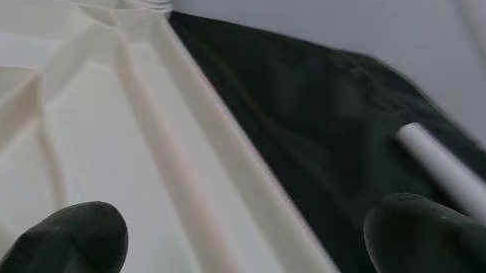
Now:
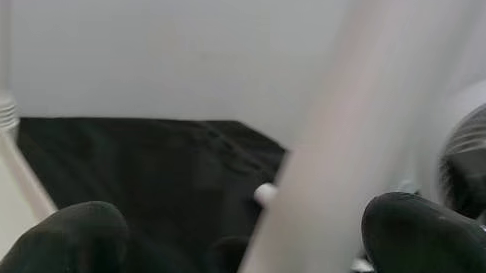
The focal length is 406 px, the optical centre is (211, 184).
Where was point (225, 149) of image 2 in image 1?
[364, 82]
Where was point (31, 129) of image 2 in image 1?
[179, 22]
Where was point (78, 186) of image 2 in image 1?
[226, 85]
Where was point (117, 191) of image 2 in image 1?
[263, 99]
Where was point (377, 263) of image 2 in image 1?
on the gripper
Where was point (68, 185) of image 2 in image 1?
[217, 82]
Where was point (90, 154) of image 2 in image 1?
[234, 57]
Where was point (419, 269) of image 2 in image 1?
on the gripper
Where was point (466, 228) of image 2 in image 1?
on the gripper
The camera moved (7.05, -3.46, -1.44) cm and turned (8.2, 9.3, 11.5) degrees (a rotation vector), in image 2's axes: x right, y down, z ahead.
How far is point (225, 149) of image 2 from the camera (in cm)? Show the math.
In image 1: (364, 82)
Lens distortion: small
With the camera's turn undone = (364, 82) rotated by (-8.2, -9.3, -11.5) degrees = (274, 125)
Disparity in x = 274 - 225 = 49 px
Pixels from centre = 274 - 211 = 63 px
Depth = (focal length * move right - pixels from centre * move ahead) / disparity = (406 * 7.05 - 63 * (-1.44)) / 49 = (2862.3 - (-90.72)) / 49 = 2953.02 / 49 = 60.3 cm
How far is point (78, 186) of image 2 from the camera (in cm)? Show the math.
In image 1: (226, 85)
Lens distortion: small
With the camera's turn undone = (226, 85) rotated by (-8.2, -9.3, -11.5) degrees = (147, 149)
Disparity in x = 147 - 78 = 69 px
Pixels from centre = 147 - 211 = -64 px
Depth = (focal length * move right - pixels from centre * move ahead) / disparity = (406 * 7.05 - (-64) * (-1.44)) / 69 = (2862.3 - 92.16) / 69 = 2770.14 / 69 = 40.1 cm
